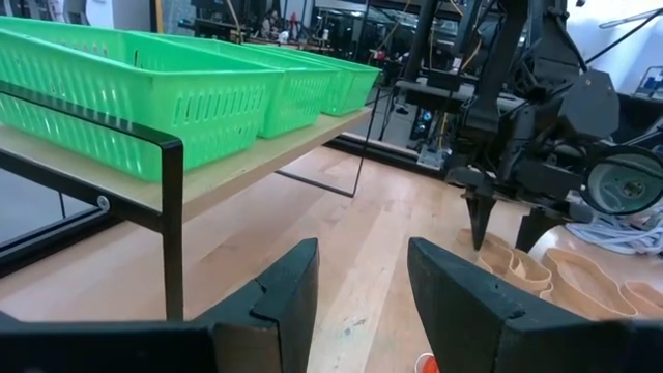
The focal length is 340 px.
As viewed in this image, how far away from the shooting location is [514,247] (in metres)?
0.483

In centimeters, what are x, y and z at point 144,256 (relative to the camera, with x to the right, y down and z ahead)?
(-18.7, 6.5, 32.7)

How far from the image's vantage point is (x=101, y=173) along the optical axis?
0.165 meters

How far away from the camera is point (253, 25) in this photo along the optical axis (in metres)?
3.417

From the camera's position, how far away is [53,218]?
0.333 metres

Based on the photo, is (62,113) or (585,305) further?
(585,305)

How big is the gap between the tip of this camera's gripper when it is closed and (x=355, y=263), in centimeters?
28.1

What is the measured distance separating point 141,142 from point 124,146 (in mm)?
14

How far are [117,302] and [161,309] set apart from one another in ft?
0.119

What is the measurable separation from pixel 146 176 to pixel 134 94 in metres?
0.042

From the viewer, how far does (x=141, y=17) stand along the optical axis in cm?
316.6

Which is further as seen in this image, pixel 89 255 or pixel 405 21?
pixel 405 21

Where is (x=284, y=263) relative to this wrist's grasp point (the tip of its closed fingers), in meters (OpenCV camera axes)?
(-0.023, -0.001, -0.026)

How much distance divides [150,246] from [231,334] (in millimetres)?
353

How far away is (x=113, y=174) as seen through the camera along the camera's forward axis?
0.546ft

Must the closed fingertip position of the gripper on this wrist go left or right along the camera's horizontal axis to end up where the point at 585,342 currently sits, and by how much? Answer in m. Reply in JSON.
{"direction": "right", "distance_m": 0.020}

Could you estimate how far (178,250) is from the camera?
0.161 metres

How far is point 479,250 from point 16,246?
0.493 m

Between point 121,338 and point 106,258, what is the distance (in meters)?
0.345

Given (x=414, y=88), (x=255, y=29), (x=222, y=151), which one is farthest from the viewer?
(x=255, y=29)

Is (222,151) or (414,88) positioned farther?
(414,88)

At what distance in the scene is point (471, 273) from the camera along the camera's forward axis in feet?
0.252

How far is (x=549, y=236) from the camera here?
1.760 feet

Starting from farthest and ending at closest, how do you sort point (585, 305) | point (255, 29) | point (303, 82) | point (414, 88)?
point (255, 29)
point (414, 88)
point (585, 305)
point (303, 82)

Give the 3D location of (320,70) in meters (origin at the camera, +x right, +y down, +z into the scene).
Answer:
(-0.012, -0.100, 0.282)

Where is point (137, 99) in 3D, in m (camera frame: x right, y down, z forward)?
(-0.084, -0.038, 0.142)

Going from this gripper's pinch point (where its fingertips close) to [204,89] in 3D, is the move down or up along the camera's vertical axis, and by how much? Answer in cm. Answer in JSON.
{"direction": "up", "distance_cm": 6.8}
